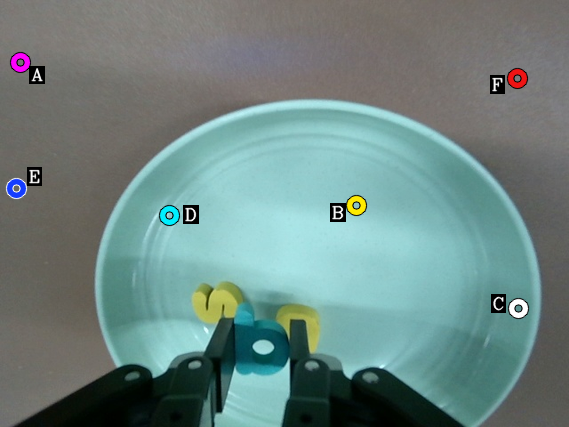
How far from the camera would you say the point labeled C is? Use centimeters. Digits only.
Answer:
15.0
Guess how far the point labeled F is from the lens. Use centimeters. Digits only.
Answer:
14.0
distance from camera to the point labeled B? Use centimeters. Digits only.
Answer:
15.7
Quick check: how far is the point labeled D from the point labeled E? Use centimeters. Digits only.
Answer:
8.5
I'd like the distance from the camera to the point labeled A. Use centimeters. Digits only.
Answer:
15.3
